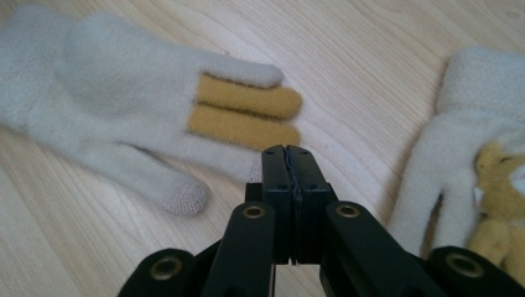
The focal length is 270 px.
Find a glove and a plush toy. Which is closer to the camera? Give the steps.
Glove: at (120, 97), depth ≈ 15.8 cm
Plush toy: at (498, 238), depth ≈ 13.4 cm
Compare the depths: 13.4 < 15.8
Closer: plush toy
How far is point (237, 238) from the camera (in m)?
0.06
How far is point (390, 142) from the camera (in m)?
0.17
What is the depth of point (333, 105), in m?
0.18
